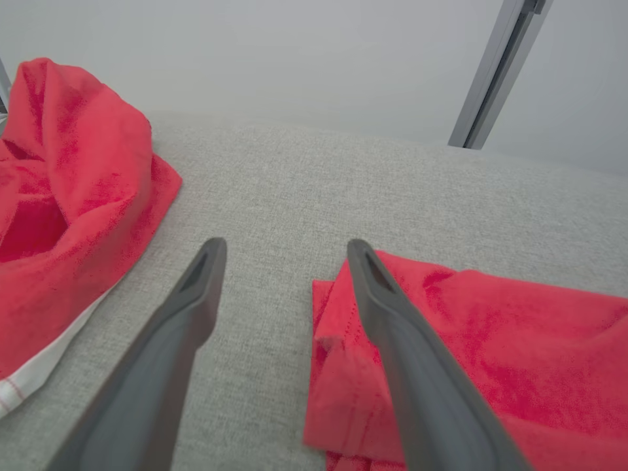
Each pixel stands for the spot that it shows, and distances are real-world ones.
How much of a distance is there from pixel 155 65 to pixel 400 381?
74.2 cm

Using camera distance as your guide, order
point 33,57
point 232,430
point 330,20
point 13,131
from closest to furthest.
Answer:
point 232,430
point 13,131
point 330,20
point 33,57

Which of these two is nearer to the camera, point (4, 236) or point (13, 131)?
point (4, 236)

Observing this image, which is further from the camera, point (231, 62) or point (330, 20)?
point (231, 62)

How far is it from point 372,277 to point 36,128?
226mm

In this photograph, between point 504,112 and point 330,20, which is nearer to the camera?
point 330,20

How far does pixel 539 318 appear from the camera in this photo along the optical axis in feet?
0.48

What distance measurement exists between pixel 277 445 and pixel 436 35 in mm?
592

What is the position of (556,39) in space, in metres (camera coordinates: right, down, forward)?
(0.374, -0.303, 0.485)

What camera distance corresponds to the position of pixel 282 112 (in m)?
0.63

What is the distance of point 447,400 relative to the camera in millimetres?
60

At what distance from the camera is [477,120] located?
60.1cm

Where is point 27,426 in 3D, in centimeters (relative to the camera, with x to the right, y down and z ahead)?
(-11.3, 7.6, 11.6)

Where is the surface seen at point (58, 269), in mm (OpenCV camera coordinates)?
(-107, 15, 126)

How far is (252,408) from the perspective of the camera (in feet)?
0.43

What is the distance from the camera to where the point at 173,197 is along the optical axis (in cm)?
22.2

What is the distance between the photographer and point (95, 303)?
0.488 ft

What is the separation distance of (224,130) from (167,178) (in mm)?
130

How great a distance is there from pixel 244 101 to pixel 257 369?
1.978ft

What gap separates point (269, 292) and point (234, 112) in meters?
0.57

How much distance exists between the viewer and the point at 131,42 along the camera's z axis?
0.59 meters

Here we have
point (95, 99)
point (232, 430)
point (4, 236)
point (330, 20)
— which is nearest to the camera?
point (232, 430)

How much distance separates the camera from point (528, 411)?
0.411 ft
